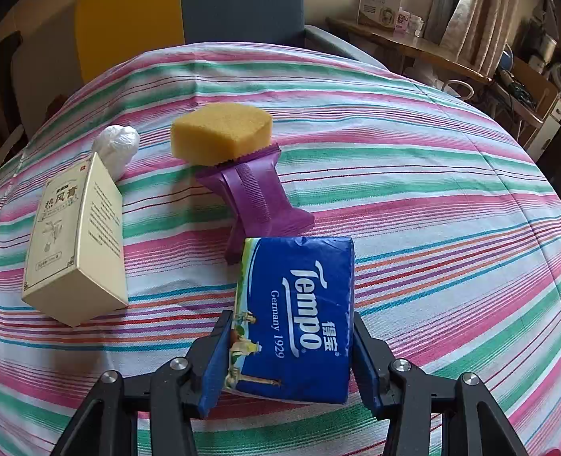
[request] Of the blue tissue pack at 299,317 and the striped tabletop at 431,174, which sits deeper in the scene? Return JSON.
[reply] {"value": "striped tabletop"}
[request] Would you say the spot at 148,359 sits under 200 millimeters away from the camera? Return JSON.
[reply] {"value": true}
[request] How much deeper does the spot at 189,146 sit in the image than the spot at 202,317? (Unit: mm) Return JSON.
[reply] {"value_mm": 34}
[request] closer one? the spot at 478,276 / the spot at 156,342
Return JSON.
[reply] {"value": "spot at 156,342"}
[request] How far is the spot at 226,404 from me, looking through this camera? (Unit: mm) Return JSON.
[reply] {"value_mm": 92}
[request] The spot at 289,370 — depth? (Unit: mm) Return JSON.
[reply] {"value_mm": 82}
